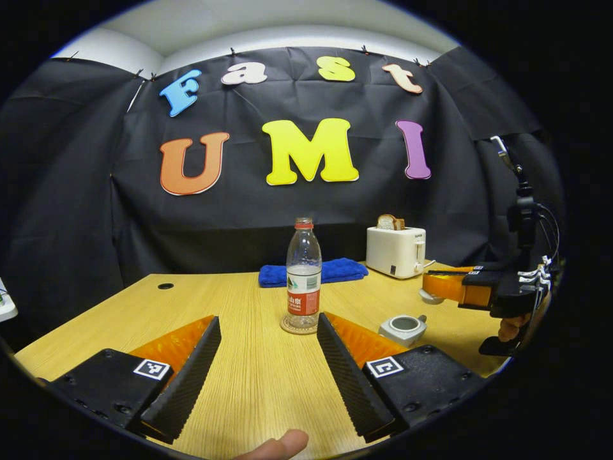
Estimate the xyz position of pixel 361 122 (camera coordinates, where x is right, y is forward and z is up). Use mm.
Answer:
(244, 704, 495)

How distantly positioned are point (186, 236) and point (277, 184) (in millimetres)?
390

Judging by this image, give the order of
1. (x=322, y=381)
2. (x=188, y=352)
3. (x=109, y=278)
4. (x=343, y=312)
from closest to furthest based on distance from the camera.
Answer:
(x=188, y=352) → (x=322, y=381) → (x=343, y=312) → (x=109, y=278)

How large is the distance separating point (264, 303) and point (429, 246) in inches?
26.76

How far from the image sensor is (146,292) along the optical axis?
0.400 m

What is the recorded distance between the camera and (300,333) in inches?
12.07

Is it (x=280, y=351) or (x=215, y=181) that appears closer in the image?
(x=280, y=351)

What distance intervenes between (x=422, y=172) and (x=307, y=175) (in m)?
0.482

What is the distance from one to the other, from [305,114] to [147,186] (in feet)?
2.290

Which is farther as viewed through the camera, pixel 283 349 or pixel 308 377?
pixel 283 349

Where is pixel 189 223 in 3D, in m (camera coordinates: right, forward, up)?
(-0.404, 0.621, 0.028)

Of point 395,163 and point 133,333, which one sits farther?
point 395,163

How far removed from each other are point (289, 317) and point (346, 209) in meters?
0.482

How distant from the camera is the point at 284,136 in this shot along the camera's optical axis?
0.674 metres

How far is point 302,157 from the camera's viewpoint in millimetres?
684

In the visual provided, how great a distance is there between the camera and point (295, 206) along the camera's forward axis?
0.684 metres

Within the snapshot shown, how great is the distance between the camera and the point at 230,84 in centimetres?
64.5

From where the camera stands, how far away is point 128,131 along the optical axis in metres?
0.527

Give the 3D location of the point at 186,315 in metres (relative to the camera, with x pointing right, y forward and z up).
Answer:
(-0.243, 0.331, -0.205)

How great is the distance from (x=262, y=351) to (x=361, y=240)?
58.0 cm

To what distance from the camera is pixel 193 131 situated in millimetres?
634

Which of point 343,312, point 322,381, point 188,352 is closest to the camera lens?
point 188,352

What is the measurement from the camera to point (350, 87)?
69.4cm
